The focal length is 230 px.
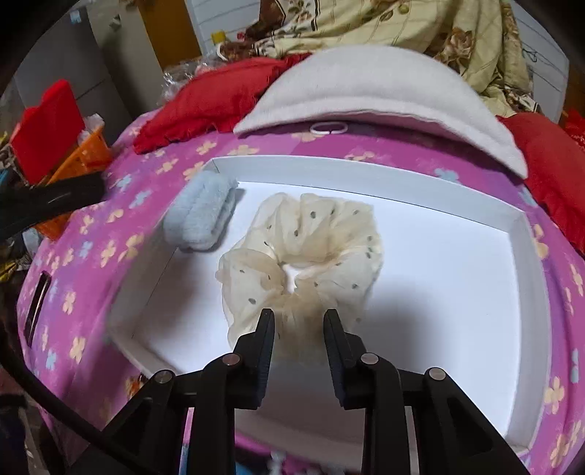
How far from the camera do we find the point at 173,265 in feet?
0.628

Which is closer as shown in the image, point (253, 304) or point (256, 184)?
point (253, 304)

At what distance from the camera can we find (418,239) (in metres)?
0.166

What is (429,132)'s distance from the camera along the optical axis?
228 millimetres

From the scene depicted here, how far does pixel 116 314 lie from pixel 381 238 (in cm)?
23.1

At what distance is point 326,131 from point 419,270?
0.737 feet

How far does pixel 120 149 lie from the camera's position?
418 millimetres

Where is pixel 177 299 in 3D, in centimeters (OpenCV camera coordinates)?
(-10.0, 3.3, 17.2)

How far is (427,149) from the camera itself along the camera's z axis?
0.232m

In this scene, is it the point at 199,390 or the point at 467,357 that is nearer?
the point at 199,390

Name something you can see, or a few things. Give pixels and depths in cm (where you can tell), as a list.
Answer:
- dark phone (36, 307)
- cream dotted scrunchie (303, 248): 13.8 cm
- shallow white box (365, 166): 17.7 cm
- pale blue fuzzy hair tie (199, 215)
- white bangle (328, 128)

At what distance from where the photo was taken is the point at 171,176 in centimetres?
28.3

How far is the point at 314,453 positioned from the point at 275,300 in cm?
8.9

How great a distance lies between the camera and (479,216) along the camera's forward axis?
15.9cm

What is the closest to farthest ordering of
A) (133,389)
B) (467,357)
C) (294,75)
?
1. (467,357)
2. (133,389)
3. (294,75)

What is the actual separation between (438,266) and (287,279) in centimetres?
11.8

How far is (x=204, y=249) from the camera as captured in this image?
7.25 inches

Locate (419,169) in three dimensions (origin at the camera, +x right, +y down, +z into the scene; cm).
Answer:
(14.2, -10.3, 21.4)
